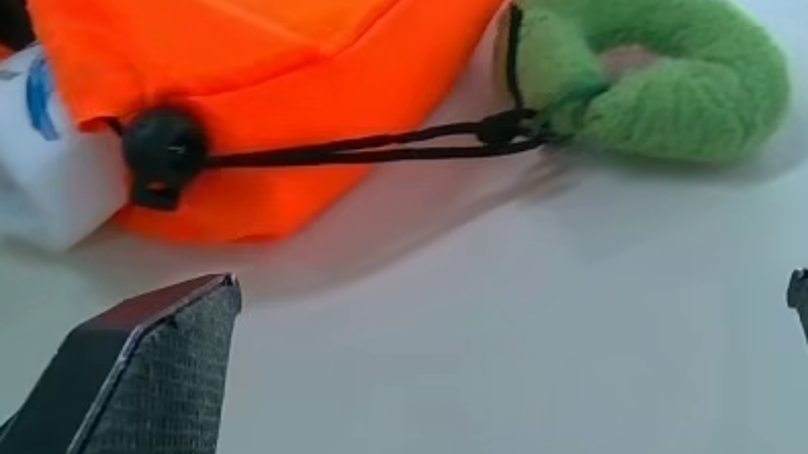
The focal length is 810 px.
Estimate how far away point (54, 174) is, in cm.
17.3
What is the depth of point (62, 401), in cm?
6.7
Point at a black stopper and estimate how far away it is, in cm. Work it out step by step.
Location: (166, 144)
Edges: (164, 107), (164, 209)
Size in the image = 209 − 107 = 102 px
Real size ≈ 2.2 cm
Distance from the camera = focal length × real size / size in the image = 810 × 2.2 / 102 = 17.5 cm
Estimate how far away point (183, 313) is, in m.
0.084
